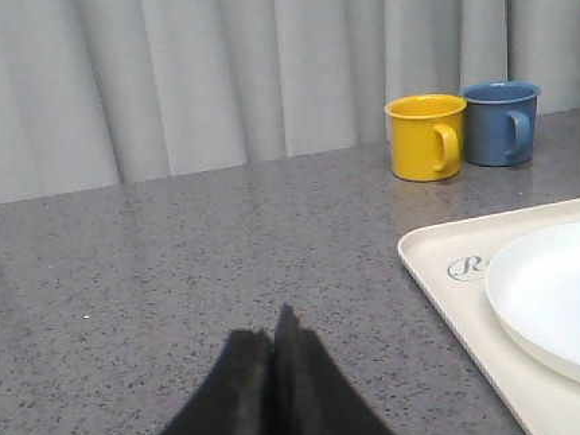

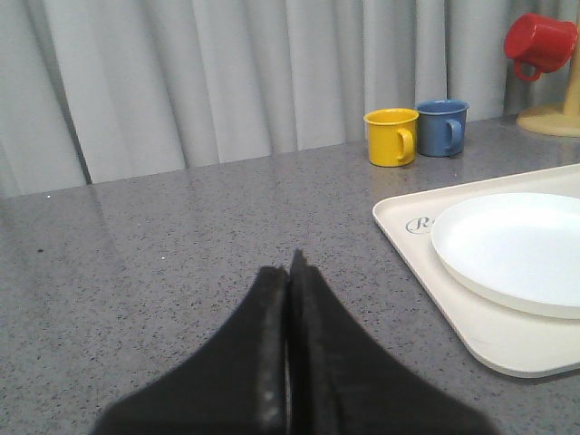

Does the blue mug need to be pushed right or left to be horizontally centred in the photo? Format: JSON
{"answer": "left"}
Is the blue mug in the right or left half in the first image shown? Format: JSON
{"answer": "right"}
